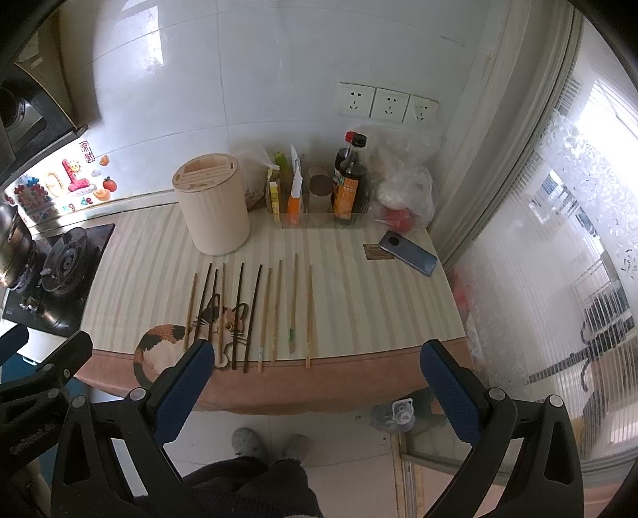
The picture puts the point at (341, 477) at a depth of ninety-five centimetres.
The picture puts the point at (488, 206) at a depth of fifty-eight centimetres.
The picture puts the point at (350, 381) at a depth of forty-eight centimetres.
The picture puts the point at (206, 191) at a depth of forty-five centimetres.
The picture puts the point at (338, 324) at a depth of fifty-five centimetres.
